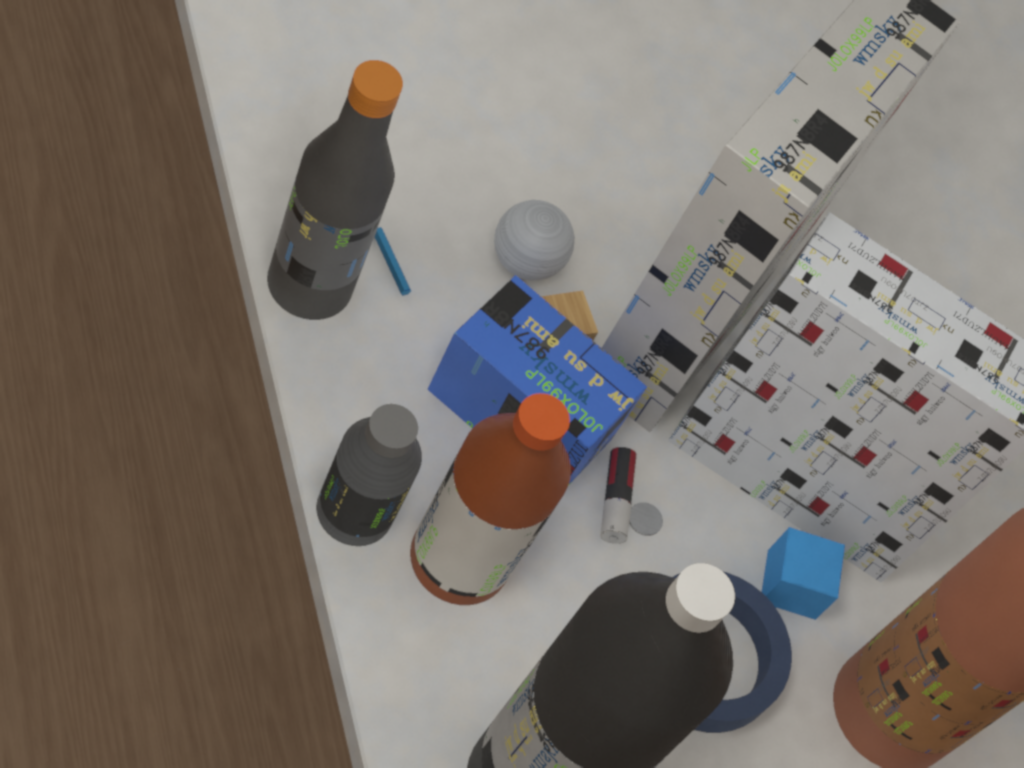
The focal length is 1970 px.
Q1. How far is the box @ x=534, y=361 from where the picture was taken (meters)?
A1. 1.28

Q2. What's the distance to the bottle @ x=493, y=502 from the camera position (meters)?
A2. 1.15

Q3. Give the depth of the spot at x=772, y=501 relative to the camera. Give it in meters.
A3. 1.36

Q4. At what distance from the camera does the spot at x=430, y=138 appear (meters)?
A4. 1.44

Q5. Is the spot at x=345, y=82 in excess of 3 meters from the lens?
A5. Nope.

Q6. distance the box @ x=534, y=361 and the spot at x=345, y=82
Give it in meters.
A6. 0.30

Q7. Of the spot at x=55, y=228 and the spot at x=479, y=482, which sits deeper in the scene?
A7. spot at x=55, y=228

